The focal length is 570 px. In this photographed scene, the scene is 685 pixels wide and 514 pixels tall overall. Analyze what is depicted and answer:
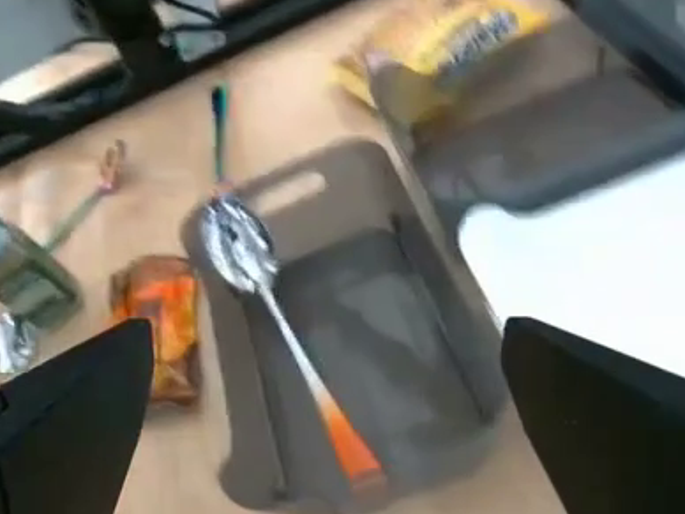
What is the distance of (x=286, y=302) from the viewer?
407 mm

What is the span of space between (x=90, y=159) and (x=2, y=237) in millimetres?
207

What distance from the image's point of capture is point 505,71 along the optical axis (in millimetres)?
452

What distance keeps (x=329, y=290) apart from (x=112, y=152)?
0.294 meters

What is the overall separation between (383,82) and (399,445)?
236 millimetres

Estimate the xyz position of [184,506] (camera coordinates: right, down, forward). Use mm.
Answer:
(-97, 152, 343)

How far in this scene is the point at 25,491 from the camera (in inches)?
2.36

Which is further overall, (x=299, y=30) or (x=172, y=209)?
(x=299, y=30)

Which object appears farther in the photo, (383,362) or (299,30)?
(299,30)

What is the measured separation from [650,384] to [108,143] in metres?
0.583

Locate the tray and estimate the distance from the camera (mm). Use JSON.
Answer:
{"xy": [436, 302], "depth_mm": 376}

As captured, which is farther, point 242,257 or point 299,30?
point 299,30

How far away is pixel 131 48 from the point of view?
0.561 meters

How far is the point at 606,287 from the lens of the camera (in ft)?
1.149

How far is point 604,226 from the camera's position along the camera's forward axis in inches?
13.50

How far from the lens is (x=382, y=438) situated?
338mm

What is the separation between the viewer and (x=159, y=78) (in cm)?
59.0

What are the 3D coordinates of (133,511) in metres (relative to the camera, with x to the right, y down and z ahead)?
(-0.132, 0.160, 0.348)
